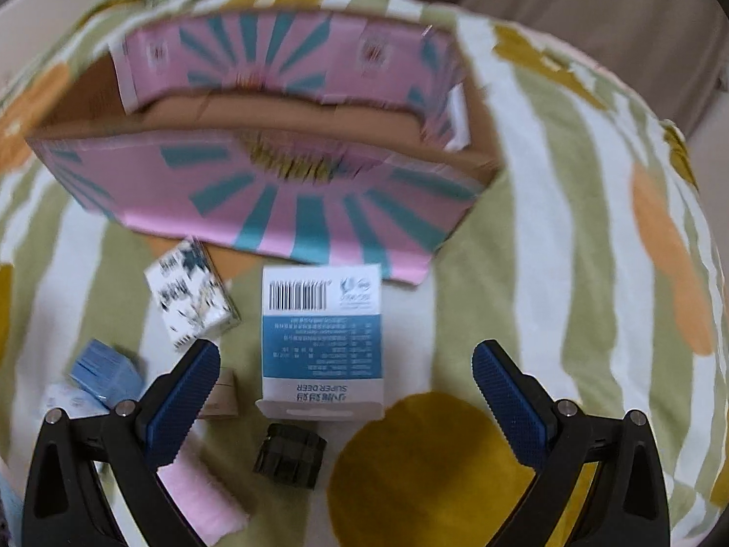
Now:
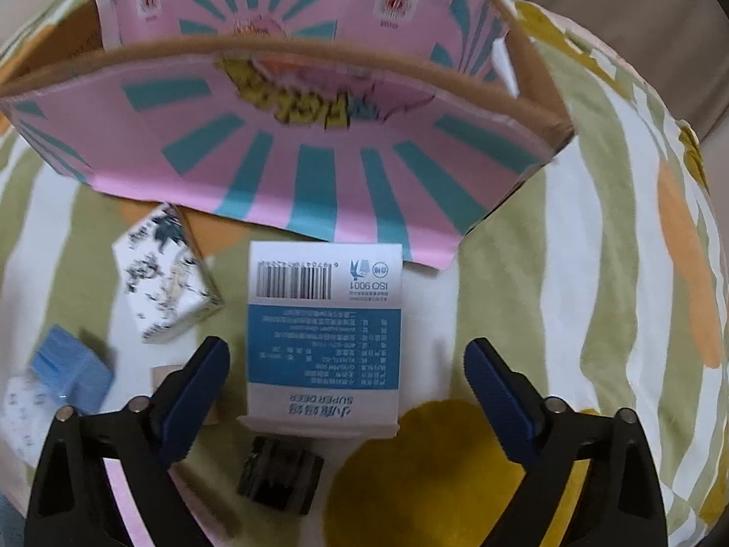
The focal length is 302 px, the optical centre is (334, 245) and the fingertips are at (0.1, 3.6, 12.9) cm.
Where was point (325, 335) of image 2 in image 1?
[323, 337]
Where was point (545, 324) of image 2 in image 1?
[520, 326]
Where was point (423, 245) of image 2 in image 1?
[400, 264]
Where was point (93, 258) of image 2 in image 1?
[125, 283]
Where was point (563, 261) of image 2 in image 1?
[535, 269]
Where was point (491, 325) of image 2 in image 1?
[468, 328]
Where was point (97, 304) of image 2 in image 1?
[129, 321]
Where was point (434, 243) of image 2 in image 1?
[409, 262]
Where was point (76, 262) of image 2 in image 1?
[110, 286]
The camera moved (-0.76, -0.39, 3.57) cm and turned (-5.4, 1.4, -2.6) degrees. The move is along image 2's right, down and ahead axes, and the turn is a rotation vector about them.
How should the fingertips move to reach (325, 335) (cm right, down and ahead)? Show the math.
Match in image 1: (323, 337)
Lens distortion: small
With the camera's turn undone = (323, 337) rotated by (5.4, -1.4, 2.6) degrees = (313, 306)
Disparity in y = 306 - 335 = -29 px
Pixels from centre = 306 - 245 = 61 px
Depth = (focal length × move down - pixels from centre × move ahead) / disparity = (302 × (-0.39) - 61 × 3.57) / (-29) = (-117.78 - 217.77) / (-29) = -335.55 / (-29) = 11.6 cm
Right of the camera ≈ -0.3 cm
Down from the camera ≈ 3.6 cm
Offset = (right, down, depth) - fingertips = (-0.3, 3.6, 11.6) - (0.1, 3.6, 12.9) = (-0.4, 0.0, -1.3) cm
Between the fingers? yes
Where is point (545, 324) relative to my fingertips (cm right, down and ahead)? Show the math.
Match in image 1: (520, 326)
Lens distortion: too large to triangulate
Estimated depth ≈ 14.1 cm
Right of the camera ≈ 12.4 cm
Down from the camera ≈ 4.6 cm
Offset = (right, down, depth) - fingertips = (12.4, 4.6, 14.1) - (0.1, 3.6, 12.9) = (12.3, 1.0, 1.2) cm
Between the fingers? no
